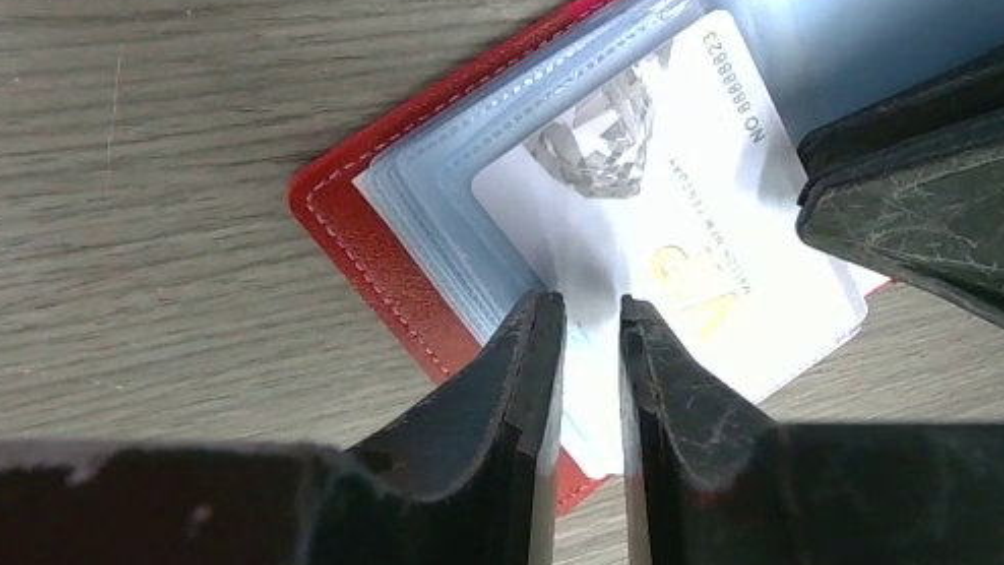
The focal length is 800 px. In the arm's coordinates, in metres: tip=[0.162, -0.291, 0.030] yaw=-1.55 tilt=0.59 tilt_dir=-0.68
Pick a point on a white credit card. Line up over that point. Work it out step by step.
White credit card: pixel (655, 194)
Going straight down, the gripper lands at: (578, 303)
Offset right in the image ≈ 0.014 m
Offset up in the image ≈ 0.021 m
Image right, in the arm's axes = (cos(yaw), sin(yaw)) = (cos(-1.55), sin(-1.55)) = (0.021, -1.000)
Image up, in the arm's axes = (-sin(yaw), cos(yaw)) = (1.000, 0.021)
Move = offset right × image right + offset up × image up = 0.014 × (0.021, -1.000) + 0.021 × (1.000, 0.021) = (0.021, -0.014) m
Target = tip + move = (0.162, -0.291) + (0.021, -0.014) = (0.183, -0.305) m
Distance to move = √(0.021² + (-0.014)²) = 0.025 m
Lined up to begin with (within 0.02 m)? 0.025 ≥ 0.02, so no
